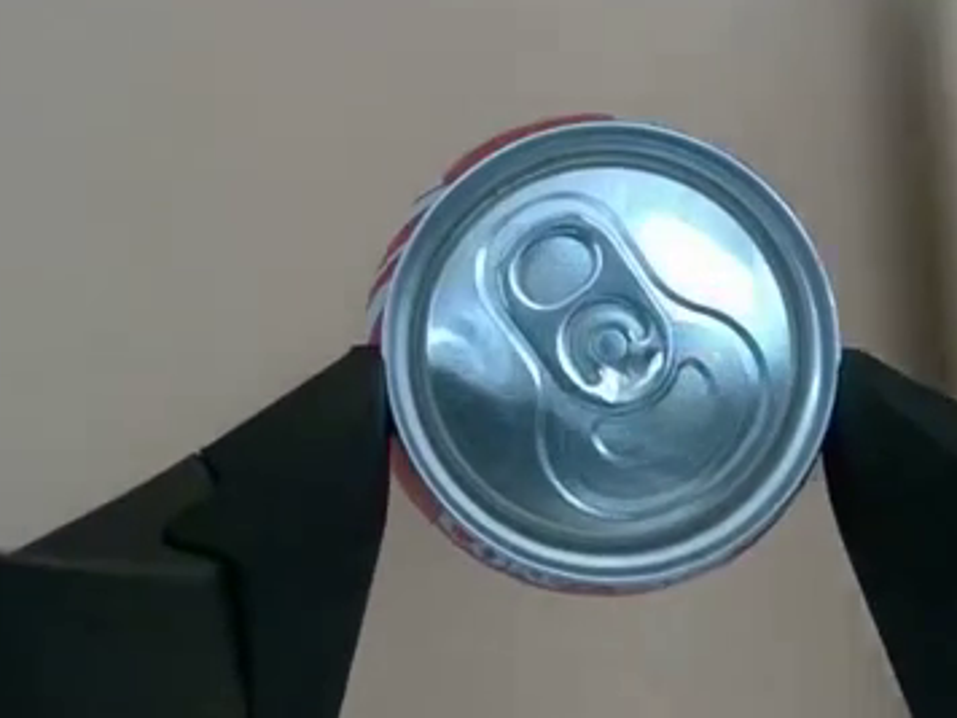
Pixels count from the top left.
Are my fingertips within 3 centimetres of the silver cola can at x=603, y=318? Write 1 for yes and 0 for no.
1
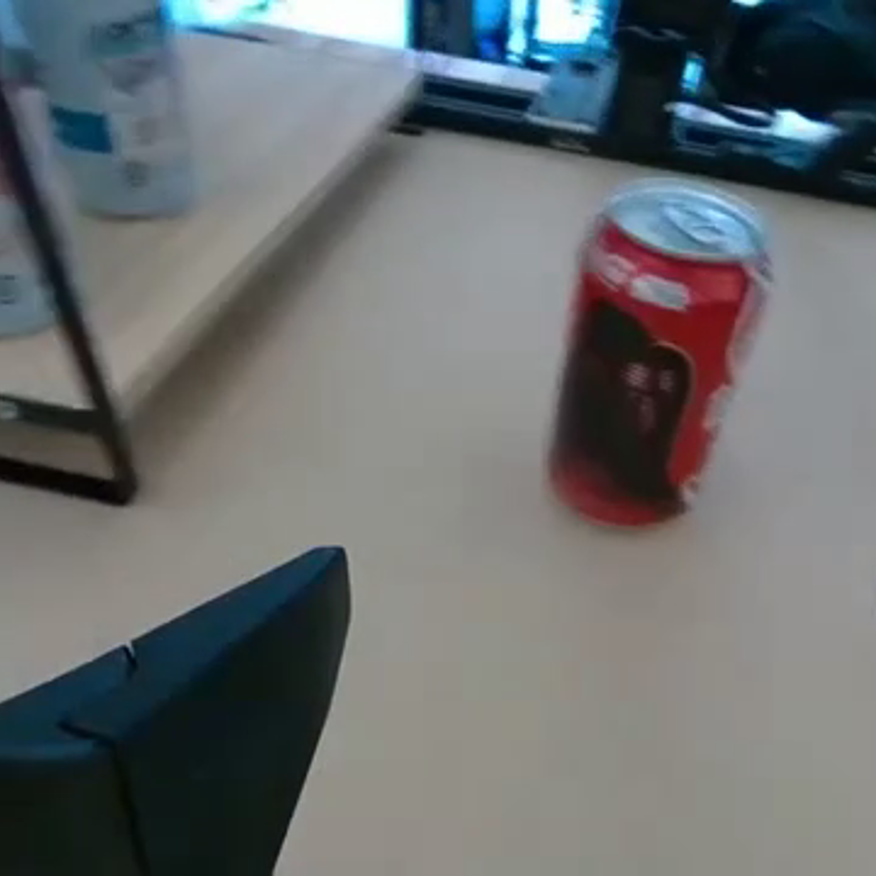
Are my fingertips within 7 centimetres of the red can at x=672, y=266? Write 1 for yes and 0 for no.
0
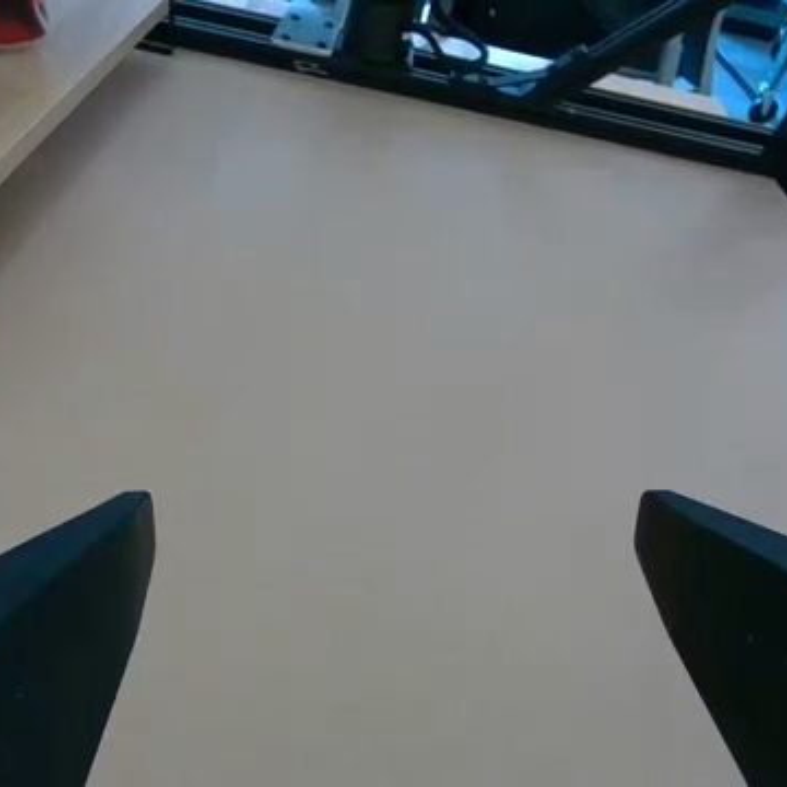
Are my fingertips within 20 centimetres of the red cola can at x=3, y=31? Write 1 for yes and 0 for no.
0
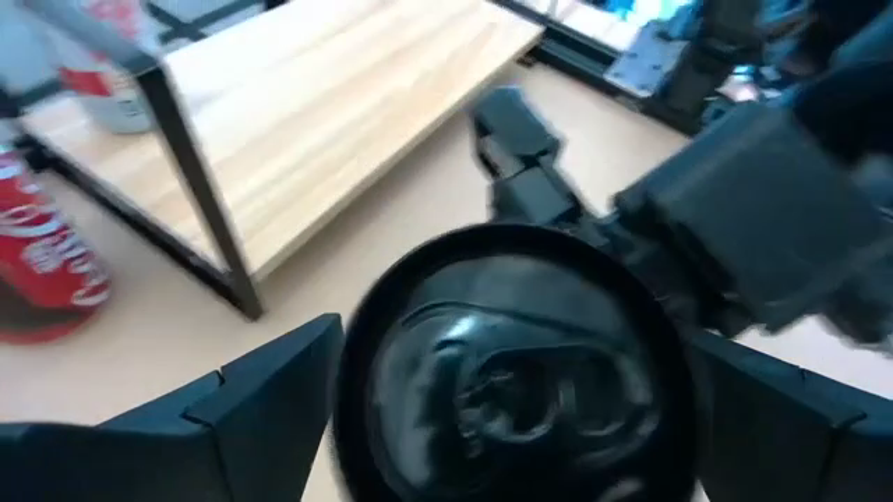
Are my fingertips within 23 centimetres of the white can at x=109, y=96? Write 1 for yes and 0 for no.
0
